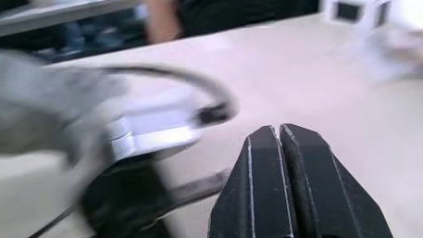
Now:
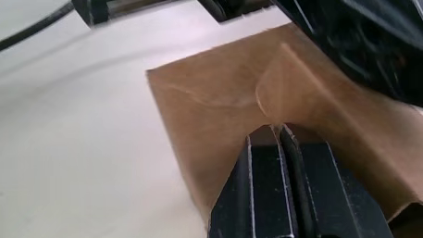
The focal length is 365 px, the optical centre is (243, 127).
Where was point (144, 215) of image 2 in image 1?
out of view
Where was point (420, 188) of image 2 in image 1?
out of view
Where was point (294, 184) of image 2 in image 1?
on the gripper
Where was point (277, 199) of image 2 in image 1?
on the gripper
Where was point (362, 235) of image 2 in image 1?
on the gripper
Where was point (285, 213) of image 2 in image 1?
on the gripper
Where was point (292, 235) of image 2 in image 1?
on the gripper
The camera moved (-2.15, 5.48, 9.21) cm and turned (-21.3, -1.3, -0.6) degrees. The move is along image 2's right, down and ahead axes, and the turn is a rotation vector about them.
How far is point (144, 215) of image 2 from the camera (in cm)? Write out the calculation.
Match in image 1: out of view, so can't triangulate
Estimated depth ~ 13.5 cm
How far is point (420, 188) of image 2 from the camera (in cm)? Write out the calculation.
Match in image 1: out of view, so can't triangulate
Estimated depth ~ 7.7 cm
